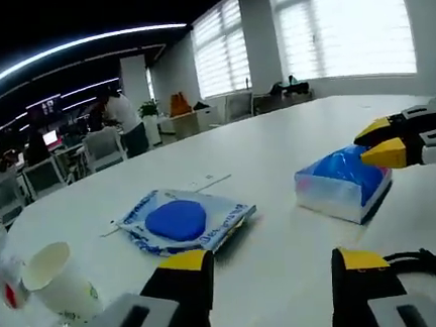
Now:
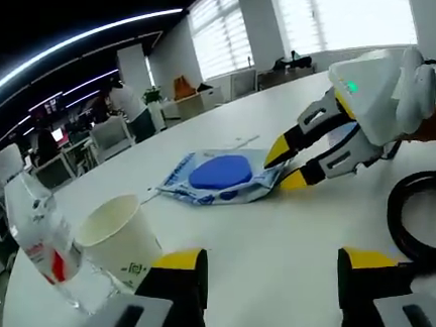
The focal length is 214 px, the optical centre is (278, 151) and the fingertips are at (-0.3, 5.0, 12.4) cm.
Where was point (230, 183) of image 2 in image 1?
[179, 236]
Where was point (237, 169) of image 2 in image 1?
[189, 221]
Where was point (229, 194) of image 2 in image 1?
[174, 250]
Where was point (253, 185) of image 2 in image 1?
[196, 245]
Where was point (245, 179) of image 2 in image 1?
[194, 235]
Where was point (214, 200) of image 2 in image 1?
[161, 252]
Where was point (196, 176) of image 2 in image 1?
[151, 219]
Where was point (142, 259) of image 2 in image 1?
[75, 309]
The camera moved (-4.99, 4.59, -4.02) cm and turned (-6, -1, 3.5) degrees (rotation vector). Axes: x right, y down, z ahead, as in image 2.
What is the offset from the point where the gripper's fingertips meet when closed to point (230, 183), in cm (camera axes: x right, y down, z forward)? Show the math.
In image 1: (179, 236)
Lens distortion: too large to triangulate
Estimated depth ≈ 29.2 cm
Right of the camera ≈ -6.7 cm
Down from the camera ≈ 4.5 cm
From the fingertips = (right, down, depth) − fingertips = (-6.7, 4.5, 29.2) − (-0.3, 5.0, 12.4) = (-6.4, -0.5, 16.8) cm
Between the fingers? no
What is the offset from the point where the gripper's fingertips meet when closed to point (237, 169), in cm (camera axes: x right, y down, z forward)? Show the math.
In image 1: (189, 221)
Lens distortion: too large to triangulate
Estimated depth ≈ 32.1 cm
Right of the camera = (x − centre x) × depth / focal length = (237 − 278) × 32.1 / 214 = -6.2 cm
Down from the camera = (y − centre y) × depth / focal length = (169 − 151) × 32.1 / 214 = 2.7 cm
From the fingertips = (right, down, depth) − fingertips = (-6.2, 2.7, 32.1) − (-0.3, 5.0, 12.4) = (-5.9, -2.3, 19.7) cm
Between the fingers? no
